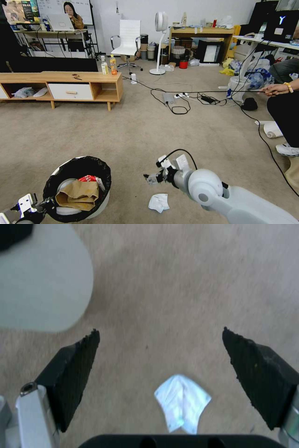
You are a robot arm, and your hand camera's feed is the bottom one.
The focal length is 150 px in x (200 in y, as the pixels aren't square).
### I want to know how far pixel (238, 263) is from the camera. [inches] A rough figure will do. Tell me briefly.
The range from the camera to pixel (238, 263) is 20 in.

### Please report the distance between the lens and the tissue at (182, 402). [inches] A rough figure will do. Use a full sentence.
Relative to the camera, the tissue at (182, 402) sits at a depth of 15 in.

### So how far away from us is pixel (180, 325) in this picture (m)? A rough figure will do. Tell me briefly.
Pixel (180, 325) is at a depth of 0.46 m.

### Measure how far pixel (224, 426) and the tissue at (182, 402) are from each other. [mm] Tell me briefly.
Straight-line distance, pixel (224, 426) to the tissue at (182, 402): 110 mm.

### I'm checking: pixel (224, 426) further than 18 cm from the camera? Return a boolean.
True

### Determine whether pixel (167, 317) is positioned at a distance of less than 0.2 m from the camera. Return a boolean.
False

